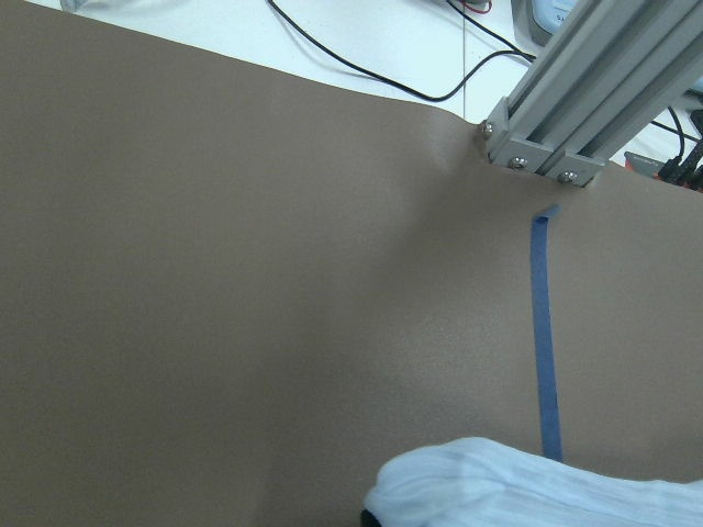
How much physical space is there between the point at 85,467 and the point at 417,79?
0.422m

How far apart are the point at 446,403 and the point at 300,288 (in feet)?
0.277

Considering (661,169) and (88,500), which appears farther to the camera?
(661,169)

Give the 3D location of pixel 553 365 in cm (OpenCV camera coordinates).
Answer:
(9.9, 4.9, 25.3)

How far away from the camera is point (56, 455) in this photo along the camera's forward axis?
0.183m

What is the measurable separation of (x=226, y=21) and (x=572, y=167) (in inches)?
12.80

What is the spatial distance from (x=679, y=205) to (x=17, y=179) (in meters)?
0.379

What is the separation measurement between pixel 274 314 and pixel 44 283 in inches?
3.71

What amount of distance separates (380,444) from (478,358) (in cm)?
6.5

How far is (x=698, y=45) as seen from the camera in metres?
0.230

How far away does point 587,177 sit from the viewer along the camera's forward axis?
0.306 metres

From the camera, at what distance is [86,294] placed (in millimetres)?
211

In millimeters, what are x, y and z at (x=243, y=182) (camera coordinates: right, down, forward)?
(-54, -42, 255)

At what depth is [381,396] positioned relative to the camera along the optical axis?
22.4 centimetres

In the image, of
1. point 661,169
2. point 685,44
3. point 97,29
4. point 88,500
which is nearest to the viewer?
point 88,500

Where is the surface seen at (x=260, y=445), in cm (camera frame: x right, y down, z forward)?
(-3.6, 7.1, 20.2)

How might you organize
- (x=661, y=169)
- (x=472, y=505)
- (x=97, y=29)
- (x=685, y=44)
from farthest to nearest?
(x=661, y=169) → (x=97, y=29) → (x=685, y=44) → (x=472, y=505)

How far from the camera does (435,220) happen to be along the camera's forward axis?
27.6 centimetres

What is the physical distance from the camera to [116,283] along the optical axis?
21.6cm

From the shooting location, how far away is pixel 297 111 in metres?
0.285

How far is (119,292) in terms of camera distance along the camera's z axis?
0.705ft

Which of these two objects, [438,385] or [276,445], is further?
[438,385]

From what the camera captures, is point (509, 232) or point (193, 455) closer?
point (193, 455)
